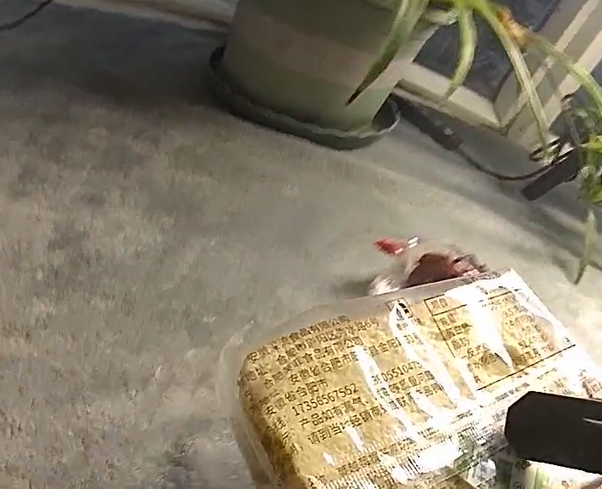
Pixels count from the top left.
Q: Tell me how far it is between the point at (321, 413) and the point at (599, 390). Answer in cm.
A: roughly 9.5 centimetres
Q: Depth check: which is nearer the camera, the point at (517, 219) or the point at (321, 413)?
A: the point at (321, 413)
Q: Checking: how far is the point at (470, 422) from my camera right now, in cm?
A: I'd say 12.9 centimetres.
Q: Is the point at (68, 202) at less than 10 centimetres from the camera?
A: no
